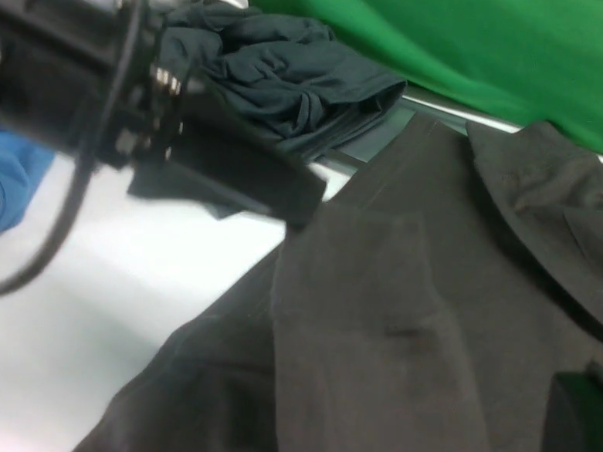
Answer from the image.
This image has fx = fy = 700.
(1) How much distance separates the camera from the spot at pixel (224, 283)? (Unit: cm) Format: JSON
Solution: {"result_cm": 50.0}
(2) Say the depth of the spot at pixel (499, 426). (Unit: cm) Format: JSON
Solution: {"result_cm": 39.4}
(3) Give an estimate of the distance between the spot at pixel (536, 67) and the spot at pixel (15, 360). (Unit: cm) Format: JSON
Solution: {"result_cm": 44.1}
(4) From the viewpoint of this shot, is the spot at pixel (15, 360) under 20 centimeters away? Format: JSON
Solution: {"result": false}
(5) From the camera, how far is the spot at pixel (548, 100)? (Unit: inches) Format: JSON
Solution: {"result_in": 22.2}
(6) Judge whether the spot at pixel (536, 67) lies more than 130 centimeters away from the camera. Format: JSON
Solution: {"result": false}
